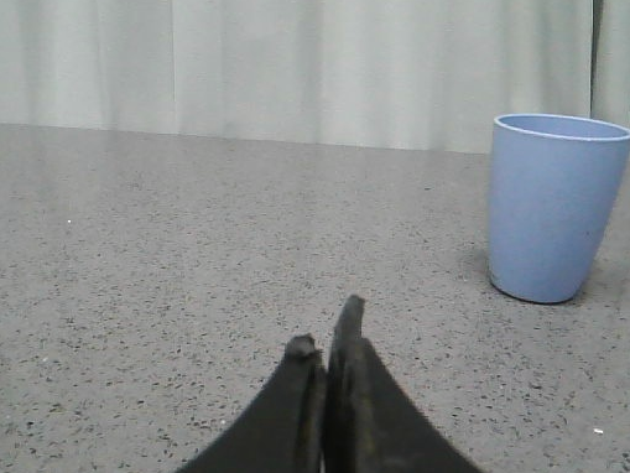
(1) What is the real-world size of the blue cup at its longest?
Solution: Around 122 mm
